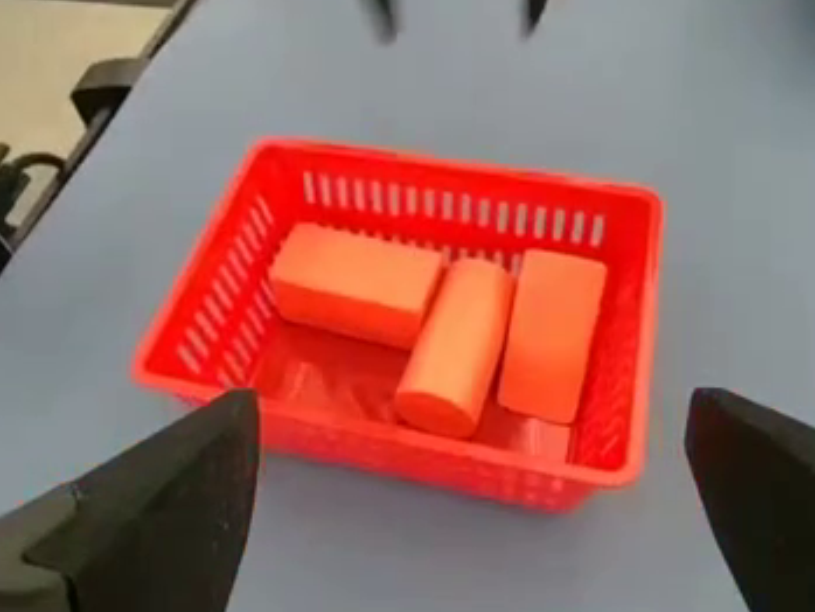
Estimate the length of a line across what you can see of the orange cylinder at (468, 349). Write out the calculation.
Actual size: about 2.7 cm
Edge pixels: (420, 334), (498, 359)
Size in pixels = sqrt((498 - 420)^2 + (359 - 334)^2) = 82 px
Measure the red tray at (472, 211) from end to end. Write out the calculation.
Actual size: about 14.7 cm
Edge pixels: (173, 288), (649, 356)
Size in pixels = sqrt((649 - 173)^2 + (356 - 288)^2) = 481 px
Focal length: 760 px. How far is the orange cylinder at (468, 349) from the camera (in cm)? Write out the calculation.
Depth = focal length * actual size / size in pixels = 760 * 2.7 / 82 = 25.0 cm
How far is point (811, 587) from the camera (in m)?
0.079
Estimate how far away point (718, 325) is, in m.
0.284
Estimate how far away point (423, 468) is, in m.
0.231
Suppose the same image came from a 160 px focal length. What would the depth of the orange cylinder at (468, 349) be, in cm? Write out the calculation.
Depth = focal length * actual size / size in pixels = 160 * 2.7 / 82 = 5.3 cm
